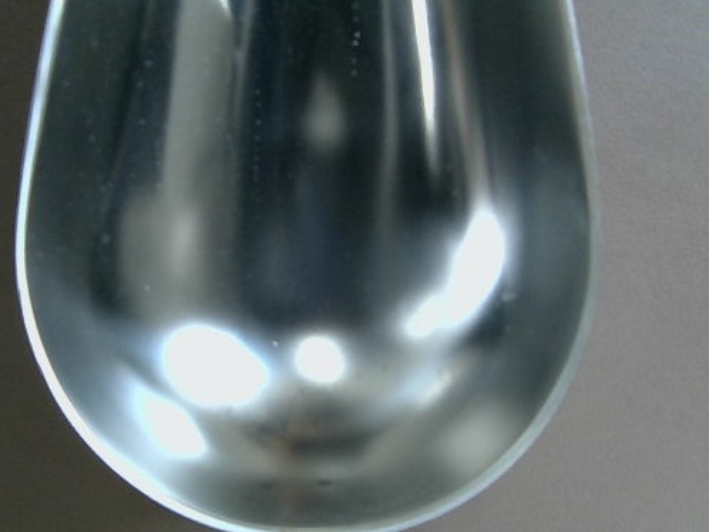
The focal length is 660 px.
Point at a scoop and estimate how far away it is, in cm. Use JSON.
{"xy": [305, 248], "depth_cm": 13.4}
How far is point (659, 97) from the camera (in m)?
0.149
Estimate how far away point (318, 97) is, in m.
0.132
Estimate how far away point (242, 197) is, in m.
0.133
